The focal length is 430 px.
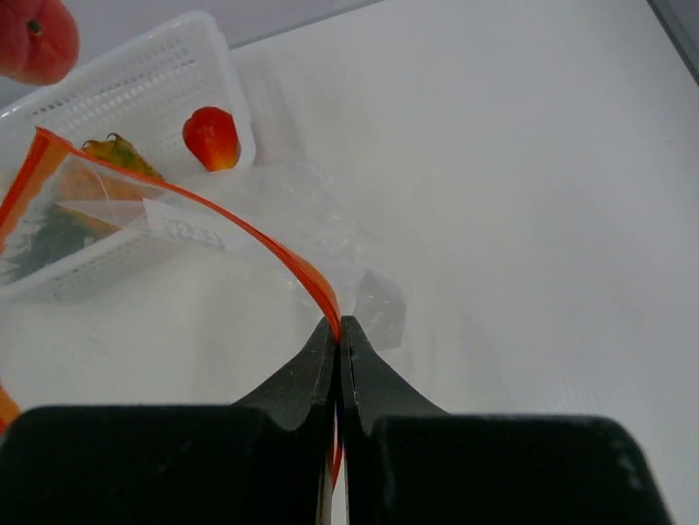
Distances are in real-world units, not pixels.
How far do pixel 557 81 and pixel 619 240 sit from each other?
18.9 cm

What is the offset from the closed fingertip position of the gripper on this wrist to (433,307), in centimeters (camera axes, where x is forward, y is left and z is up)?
(24.0, -8.0, -1.8)

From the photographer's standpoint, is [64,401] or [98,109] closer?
[64,401]

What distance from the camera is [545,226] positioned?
1.283 ft

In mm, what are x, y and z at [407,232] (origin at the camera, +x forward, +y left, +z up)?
(424, -58, 33)

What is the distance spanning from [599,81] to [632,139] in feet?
0.254

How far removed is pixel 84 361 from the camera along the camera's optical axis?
0.464 metres

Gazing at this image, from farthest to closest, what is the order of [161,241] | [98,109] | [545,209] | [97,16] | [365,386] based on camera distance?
[97,16], [98,109], [161,241], [545,209], [365,386]

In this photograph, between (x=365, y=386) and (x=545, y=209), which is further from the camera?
(x=545, y=209)

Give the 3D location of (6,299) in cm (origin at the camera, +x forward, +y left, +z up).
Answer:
(39.9, 32.4, -3.1)

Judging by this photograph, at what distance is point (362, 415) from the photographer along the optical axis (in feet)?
0.227

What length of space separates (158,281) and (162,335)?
64mm

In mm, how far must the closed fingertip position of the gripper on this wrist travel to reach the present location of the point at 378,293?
258

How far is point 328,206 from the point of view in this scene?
46.0cm

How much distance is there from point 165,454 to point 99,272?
0.494 metres

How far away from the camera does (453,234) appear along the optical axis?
1.348ft

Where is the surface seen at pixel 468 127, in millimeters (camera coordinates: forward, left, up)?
(453, -126, 147)

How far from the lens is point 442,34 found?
51.2 centimetres

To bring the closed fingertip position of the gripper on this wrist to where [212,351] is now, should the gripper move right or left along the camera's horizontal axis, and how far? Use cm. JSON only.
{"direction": "left", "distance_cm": 13.4}

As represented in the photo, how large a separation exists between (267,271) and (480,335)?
22.1 cm

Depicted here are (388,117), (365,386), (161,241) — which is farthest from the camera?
(388,117)

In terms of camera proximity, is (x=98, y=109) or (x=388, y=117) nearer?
(x=388, y=117)

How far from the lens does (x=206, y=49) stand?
497 millimetres

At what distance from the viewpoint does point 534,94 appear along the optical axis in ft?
1.467

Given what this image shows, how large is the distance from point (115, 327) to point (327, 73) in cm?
39.2

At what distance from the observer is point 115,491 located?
0.030 m

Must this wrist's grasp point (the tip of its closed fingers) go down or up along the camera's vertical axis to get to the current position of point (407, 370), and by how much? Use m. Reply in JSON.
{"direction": "down", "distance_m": 0.071}
